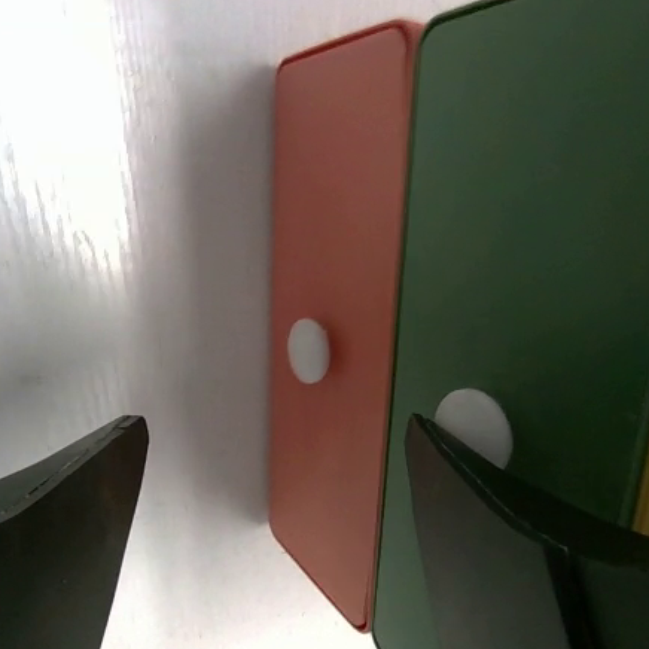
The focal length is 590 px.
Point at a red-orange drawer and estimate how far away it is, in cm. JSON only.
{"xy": [344, 91], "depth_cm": 16.9}
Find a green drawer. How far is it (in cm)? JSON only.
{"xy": [569, 110], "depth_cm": 10.8}
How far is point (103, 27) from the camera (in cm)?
17.2
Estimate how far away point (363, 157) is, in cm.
16.6
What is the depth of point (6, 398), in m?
0.187
